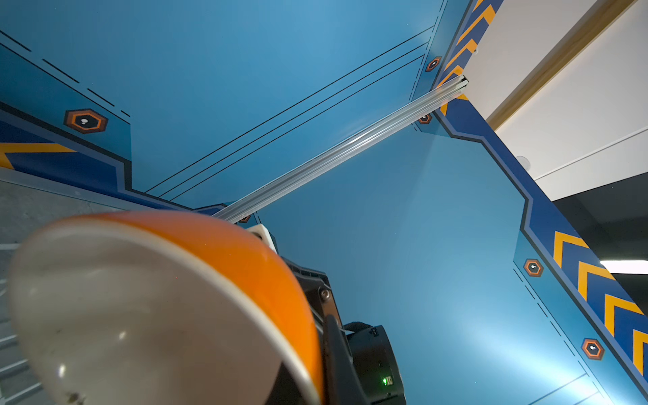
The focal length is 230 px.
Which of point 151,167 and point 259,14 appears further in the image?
point 151,167

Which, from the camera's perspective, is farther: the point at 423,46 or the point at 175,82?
the point at 423,46

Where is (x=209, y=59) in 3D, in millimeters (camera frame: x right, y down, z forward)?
(-156, -192, 333)

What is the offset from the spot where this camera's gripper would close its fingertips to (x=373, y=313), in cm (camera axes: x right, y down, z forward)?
(16.1, 24.9, 54.0)

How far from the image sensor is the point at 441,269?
63.2 cm

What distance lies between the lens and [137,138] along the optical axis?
0.387 m

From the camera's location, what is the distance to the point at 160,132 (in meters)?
0.398

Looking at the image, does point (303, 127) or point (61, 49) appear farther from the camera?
point (303, 127)

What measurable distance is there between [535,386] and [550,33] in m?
1.655

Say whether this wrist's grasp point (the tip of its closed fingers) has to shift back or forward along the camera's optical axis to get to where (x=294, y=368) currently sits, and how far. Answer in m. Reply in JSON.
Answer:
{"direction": "back", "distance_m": 0.036}

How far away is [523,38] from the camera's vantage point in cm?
128.4

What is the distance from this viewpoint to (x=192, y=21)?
0.285 metres

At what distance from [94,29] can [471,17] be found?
69.4cm

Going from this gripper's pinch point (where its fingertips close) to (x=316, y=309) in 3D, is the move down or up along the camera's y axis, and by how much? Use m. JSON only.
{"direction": "down", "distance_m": 0.024}

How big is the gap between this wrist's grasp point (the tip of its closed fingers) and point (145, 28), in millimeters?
360

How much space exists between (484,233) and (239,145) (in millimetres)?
692

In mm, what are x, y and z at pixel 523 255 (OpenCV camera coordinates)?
(556, 144, 605)

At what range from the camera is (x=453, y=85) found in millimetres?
719

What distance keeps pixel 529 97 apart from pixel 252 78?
193.1cm

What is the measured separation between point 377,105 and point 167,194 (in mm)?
599

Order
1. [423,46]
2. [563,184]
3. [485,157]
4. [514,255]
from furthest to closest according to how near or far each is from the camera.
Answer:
[563,184], [485,157], [514,255], [423,46]

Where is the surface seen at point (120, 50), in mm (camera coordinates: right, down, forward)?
(-238, -169, 276)

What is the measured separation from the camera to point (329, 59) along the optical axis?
17.18 inches

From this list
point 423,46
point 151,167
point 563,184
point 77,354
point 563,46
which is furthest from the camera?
point 563,184

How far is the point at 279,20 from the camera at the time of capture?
334mm

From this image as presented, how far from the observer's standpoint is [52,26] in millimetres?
232

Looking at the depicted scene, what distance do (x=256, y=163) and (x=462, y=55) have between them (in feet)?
2.113
